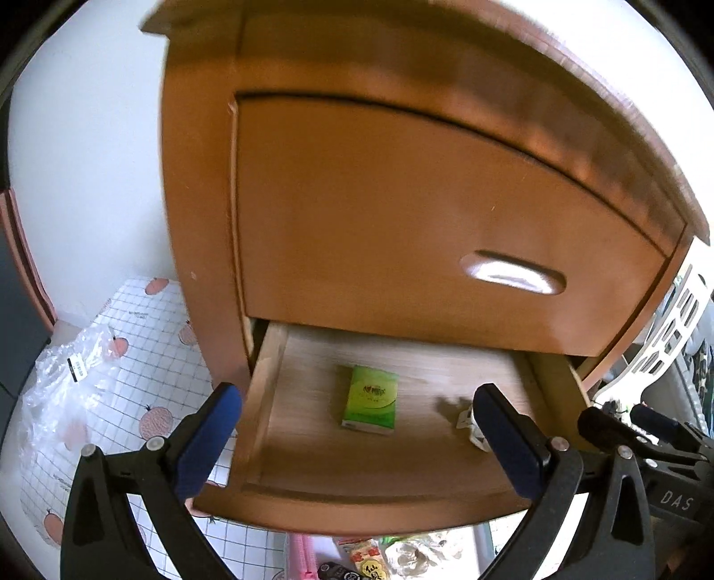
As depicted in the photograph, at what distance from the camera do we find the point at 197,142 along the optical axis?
0.104 m

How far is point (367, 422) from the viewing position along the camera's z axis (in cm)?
22.7

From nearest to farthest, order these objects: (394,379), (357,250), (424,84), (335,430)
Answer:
1. (424,84)
2. (357,250)
3. (335,430)
4. (394,379)

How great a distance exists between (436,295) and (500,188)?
0.265 ft

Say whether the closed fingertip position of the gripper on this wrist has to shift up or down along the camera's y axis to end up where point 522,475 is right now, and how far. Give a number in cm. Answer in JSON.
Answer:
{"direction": "down", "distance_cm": 1.8}

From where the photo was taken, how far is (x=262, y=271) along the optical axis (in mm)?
165

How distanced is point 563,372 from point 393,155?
32.9 centimetres

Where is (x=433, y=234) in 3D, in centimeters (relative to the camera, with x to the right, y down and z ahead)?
(4.4, -4.0, 14.6)

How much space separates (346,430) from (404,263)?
0.537ft

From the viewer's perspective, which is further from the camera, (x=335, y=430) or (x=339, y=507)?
(x=335, y=430)

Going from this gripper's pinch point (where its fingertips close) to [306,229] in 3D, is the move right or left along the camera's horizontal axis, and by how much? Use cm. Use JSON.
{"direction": "left", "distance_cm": 2.7}

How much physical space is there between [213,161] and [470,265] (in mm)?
159

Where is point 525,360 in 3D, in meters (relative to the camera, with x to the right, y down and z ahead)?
(0.252, 0.081, 0.346)

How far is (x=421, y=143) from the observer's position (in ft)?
0.370

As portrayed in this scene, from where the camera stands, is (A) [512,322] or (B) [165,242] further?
(B) [165,242]

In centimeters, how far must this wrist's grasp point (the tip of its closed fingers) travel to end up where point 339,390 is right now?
14.7

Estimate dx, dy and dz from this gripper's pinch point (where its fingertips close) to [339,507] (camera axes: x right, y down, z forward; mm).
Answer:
(-8, 65, -22)

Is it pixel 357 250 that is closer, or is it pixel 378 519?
pixel 378 519

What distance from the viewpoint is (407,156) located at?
0.386 feet

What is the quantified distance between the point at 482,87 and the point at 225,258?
0.169 m

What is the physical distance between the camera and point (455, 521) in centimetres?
10.6

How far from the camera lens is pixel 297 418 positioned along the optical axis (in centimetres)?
23.6

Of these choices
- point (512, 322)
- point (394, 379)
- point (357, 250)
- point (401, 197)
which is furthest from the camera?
point (394, 379)

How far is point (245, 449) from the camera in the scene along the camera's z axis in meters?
0.153

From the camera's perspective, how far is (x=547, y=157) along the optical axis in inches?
4.19

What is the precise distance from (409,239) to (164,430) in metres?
0.453

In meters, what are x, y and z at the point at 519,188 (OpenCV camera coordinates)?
(0.092, -0.066, 0.123)
